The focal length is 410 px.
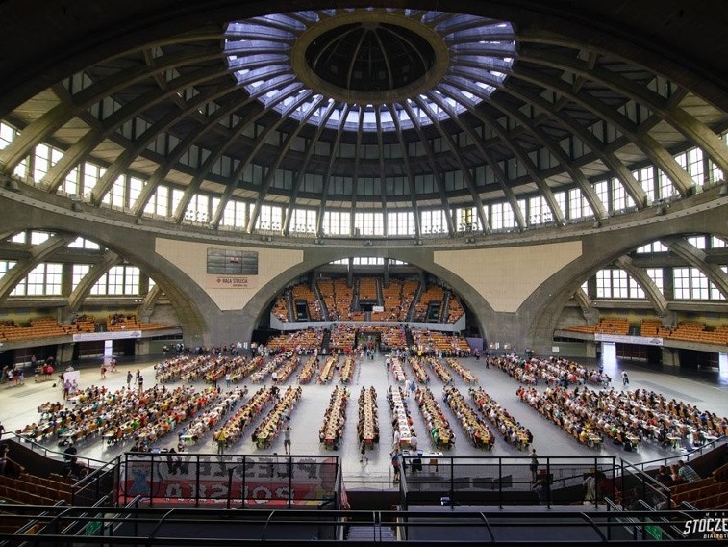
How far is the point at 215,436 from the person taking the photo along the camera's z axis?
15.5 meters

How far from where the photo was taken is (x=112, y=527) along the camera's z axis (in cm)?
598

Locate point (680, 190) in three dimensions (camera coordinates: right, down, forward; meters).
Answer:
(19.75, -5.19, 25.15)

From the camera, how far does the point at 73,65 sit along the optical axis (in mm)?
8911

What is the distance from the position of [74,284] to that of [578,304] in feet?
150

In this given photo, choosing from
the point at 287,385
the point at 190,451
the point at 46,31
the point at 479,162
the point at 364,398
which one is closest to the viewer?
the point at 46,31

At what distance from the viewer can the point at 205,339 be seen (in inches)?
1495

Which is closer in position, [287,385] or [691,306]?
[287,385]

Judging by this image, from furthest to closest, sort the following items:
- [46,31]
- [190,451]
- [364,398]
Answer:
[364,398]
[190,451]
[46,31]

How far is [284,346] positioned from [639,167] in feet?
109

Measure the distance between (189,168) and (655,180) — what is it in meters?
37.0

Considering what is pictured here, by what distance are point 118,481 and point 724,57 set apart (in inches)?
570

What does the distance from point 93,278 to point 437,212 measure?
108ft

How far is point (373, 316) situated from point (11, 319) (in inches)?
1265

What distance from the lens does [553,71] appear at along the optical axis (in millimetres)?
25056

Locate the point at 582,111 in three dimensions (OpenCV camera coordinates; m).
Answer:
(15.50, -11.50, 28.72)

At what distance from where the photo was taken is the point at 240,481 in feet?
29.5

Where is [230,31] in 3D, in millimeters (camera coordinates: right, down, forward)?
(-6680, -12093, 20497)

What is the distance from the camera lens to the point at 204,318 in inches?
1467

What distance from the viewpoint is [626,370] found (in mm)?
32087

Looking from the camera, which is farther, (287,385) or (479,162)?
(479,162)

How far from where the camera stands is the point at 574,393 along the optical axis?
871 inches

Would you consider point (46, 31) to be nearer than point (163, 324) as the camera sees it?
Yes
